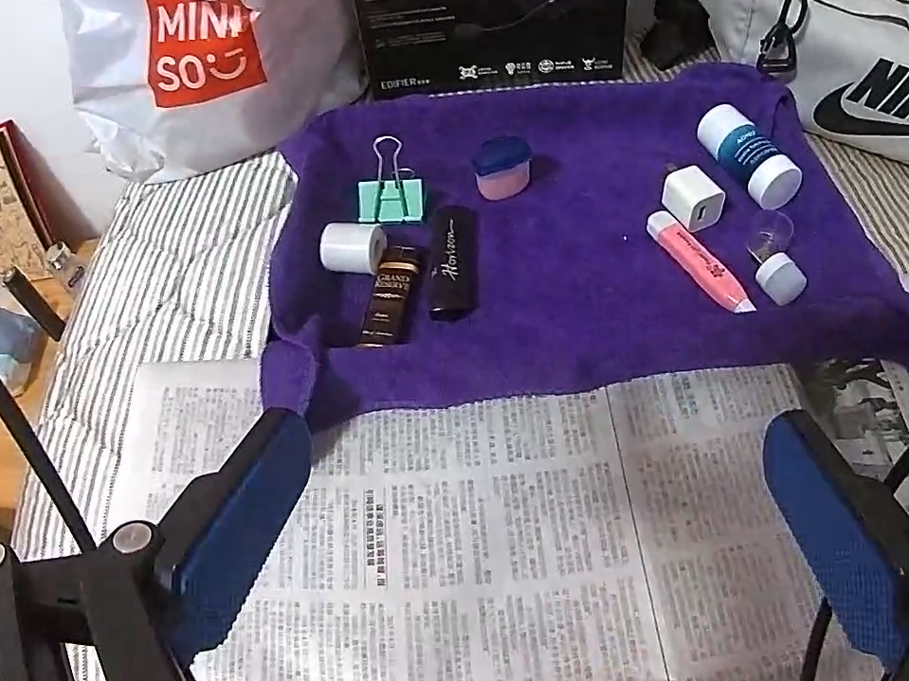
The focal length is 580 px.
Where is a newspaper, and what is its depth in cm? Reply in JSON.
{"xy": [512, 610], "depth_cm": 21.3}
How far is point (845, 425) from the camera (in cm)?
26.3
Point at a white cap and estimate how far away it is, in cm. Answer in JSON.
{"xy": [781, 276], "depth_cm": 30.0}
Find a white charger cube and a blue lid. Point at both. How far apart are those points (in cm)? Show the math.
White charger cube: at (691, 195), depth: about 33.3 cm
Blue lid: at (501, 152), depth: about 35.9 cm
Difference in the image plane: about 11.6 cm
Depth difference = 35.9 - 33.3 = 2.6 cm
Total distance = sqrt(difference in the image plane^2 + depth difference^2) = sqrt(11.6^2 + 2.6^2) = 11.9 cm
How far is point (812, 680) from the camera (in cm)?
17.6
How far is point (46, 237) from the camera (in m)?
0.54
